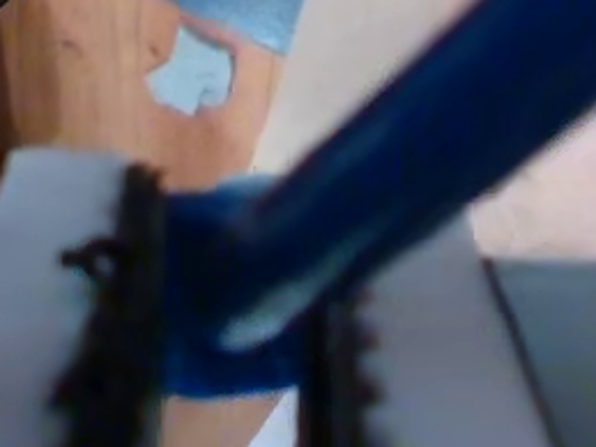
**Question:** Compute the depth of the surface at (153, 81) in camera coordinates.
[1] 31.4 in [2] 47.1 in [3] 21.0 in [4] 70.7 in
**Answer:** 4

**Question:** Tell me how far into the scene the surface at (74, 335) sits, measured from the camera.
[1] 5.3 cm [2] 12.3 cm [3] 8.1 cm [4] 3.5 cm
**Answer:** 3

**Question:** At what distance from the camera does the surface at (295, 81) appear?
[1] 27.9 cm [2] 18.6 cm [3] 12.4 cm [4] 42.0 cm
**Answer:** 4

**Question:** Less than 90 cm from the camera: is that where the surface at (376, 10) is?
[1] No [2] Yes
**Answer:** 2

